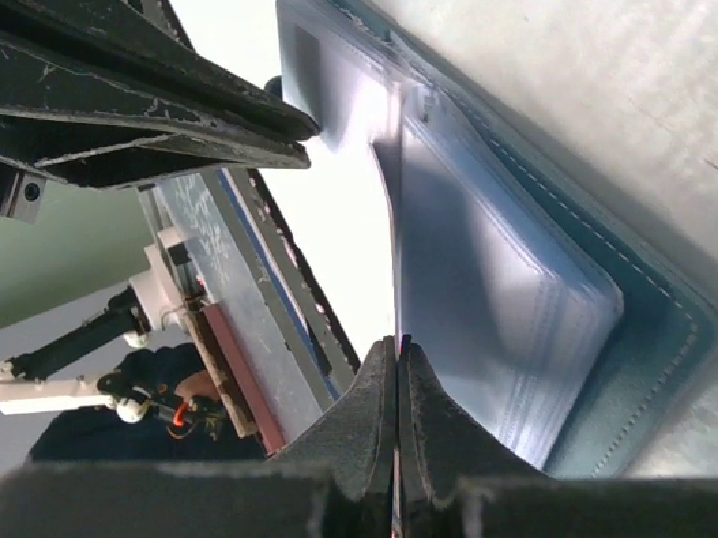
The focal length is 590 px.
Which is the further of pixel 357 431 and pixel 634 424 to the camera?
pixel 634 424

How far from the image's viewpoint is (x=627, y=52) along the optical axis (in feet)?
0.29

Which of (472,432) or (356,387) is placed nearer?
(472,432)

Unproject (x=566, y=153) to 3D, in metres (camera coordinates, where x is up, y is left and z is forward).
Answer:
(0.022, -0.039, 0.108)

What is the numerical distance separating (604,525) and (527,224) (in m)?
0.09

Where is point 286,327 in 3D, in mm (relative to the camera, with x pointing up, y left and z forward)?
(-40, 48, 400)

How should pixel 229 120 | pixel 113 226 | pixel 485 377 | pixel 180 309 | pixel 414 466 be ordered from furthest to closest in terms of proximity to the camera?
pixel 113 226
pixel 180 309
pixel 229 120
pixel 485 377
pixel 414 466

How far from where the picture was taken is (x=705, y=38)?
7.6 centimetres

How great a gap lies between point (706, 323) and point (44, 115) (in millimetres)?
150

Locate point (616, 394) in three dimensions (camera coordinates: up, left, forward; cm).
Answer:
(-2.4, -5.0, 10.9)

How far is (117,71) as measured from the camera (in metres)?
0.16

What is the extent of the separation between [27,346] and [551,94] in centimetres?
219.8

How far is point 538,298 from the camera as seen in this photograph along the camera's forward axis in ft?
0.36

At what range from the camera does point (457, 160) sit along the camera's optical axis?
0.12 metres

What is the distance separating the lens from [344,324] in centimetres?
29.4

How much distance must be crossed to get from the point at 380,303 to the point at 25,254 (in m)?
1.85

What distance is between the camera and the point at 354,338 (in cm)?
28.7

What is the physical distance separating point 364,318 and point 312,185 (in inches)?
2.42

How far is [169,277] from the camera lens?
1092mm

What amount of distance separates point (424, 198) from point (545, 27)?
49 millimetres

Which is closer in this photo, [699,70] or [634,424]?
[699,70]

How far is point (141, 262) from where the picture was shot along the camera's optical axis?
7.093 feet

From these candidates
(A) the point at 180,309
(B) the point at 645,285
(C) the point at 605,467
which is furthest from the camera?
(A) the point at 180,309
